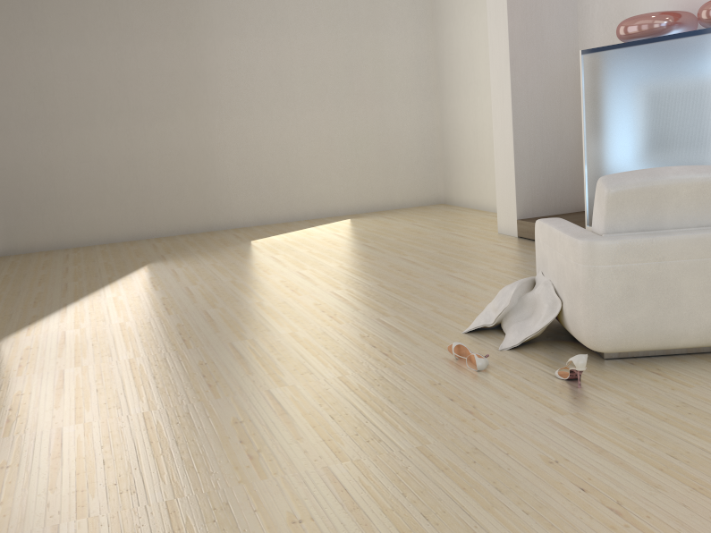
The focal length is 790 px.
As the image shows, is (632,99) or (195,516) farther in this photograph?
(632,99)

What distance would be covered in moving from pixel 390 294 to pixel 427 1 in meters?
5.68

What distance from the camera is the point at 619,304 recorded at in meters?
3.56

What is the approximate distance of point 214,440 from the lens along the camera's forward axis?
3.10 metres

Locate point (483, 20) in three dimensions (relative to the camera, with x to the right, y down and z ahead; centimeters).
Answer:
(140, -271, 868)

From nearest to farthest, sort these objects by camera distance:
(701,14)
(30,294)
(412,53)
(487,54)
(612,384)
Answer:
(612,384)
(701,14)
(30,294)
(487,54)
(412,53)

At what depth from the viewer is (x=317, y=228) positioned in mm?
8854

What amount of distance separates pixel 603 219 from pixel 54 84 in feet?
22.3

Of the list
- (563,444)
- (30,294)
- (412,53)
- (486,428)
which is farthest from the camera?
(412,53)

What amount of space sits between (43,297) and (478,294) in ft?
11.1

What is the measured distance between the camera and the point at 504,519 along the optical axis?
2370mm

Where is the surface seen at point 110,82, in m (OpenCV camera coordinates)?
(-2.73, -2.05, 8.67)

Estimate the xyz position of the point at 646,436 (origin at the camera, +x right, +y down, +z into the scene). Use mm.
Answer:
(1025, 600, 2865)

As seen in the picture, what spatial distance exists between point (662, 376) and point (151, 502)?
85.2 inches

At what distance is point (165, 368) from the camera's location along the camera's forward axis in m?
4.08

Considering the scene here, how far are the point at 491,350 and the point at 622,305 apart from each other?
70 cm

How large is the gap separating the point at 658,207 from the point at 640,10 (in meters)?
3.42

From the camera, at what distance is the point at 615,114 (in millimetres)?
5774

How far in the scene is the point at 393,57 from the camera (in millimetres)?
9754

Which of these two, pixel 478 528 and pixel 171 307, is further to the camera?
pixel 171 307

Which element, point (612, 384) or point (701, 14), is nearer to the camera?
point (612, 384)

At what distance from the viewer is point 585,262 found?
357 centimetres

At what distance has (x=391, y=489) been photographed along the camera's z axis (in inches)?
102
